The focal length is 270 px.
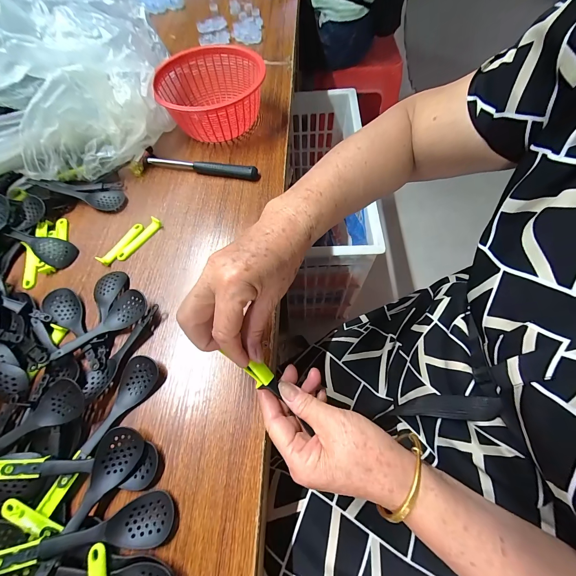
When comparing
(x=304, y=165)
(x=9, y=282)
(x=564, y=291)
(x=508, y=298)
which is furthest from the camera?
(x=304, y=165)

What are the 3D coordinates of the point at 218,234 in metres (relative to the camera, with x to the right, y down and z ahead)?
(-0.098, -0.076, 0.385)

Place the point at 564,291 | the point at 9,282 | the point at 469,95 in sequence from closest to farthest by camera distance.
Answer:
the point at 564,291 → the point at 469,95 → the point at 9,282

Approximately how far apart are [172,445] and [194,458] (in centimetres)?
2.7

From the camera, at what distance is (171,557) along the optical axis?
237 mm

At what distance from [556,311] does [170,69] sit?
61.0 centimetres

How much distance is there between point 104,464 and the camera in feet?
0.864

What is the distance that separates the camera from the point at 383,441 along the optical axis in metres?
0.215

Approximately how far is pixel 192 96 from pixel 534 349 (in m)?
0.613

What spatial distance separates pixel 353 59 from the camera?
37.17 inches

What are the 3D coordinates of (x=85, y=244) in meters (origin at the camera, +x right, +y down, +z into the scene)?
(-0.294, -0.064, 0.393)

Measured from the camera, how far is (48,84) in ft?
1.087

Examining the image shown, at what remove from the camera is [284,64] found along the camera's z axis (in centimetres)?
57.7

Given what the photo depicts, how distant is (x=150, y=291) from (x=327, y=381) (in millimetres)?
296

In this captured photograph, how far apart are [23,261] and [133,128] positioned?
254 millimetres

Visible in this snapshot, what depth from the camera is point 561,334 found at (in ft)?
0.606

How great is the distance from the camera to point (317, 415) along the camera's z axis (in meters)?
0.235

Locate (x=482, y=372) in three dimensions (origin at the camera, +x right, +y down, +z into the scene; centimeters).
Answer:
(21.2, 9.2, 29.4)

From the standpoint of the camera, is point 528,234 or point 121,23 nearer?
point 528,234

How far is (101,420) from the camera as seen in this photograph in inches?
11.28

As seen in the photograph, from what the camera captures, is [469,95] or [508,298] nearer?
[508,298]

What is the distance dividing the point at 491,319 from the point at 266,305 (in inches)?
7.56

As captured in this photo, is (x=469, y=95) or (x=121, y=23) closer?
(x=469, y=95)
